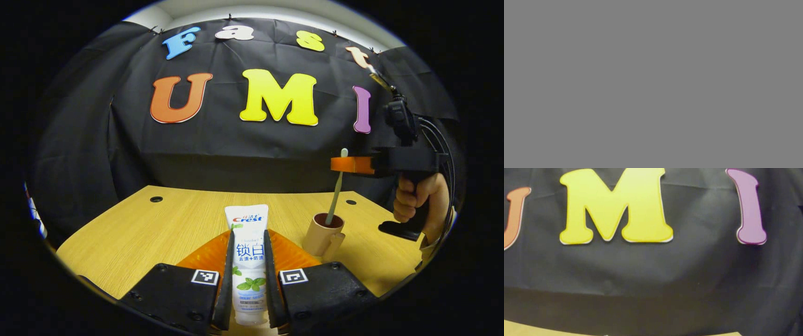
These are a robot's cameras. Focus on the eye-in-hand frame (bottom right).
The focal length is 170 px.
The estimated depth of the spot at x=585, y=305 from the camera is 18 inches.
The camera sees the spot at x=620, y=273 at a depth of 19 inches.
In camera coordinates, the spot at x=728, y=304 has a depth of 20 inches.
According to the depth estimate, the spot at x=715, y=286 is 20 inches from the camera.
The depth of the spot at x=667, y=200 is 20 inches.
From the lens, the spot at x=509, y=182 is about 21 inches away.
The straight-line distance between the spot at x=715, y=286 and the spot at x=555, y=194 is 25 inches.
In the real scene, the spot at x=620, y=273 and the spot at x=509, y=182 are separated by 27 inches, point to point.
